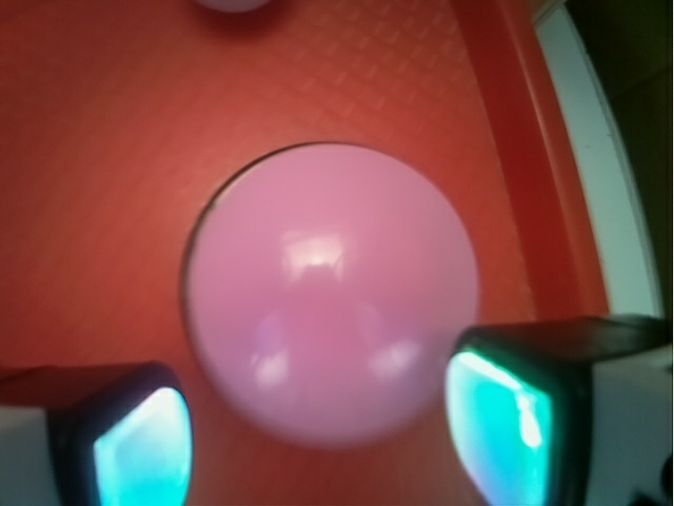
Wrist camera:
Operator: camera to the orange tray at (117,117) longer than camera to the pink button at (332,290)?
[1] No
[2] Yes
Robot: 2
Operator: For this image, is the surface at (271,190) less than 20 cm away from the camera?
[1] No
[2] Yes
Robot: 2
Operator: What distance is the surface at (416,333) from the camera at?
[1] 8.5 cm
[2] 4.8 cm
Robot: 1
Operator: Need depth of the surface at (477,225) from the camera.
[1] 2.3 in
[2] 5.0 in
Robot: 2
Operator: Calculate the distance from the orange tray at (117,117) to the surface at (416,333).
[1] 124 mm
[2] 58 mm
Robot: 1
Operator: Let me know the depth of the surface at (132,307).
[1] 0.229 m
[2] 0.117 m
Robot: 2
